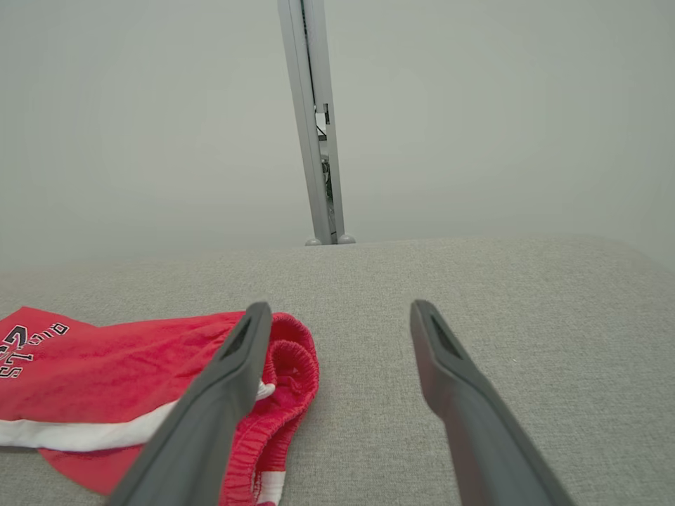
Query: For this image, determine the depth of the point at (121, 359).
Result: Approximately 0.216 metres.
Query: Depth check: is the point at (41, 253) in front of the point at (266, 46) from the camera's point of view? (yes/no)
Result: No.
Query: whats closer to the camera the point at (116, 45) or the point at (222, 306)
Result: The point at (222, 306).
Query: Please identify which of the point at (350, 119) and the point at (574, 251) is nearest the camera.
Result: The point at (574, 251).
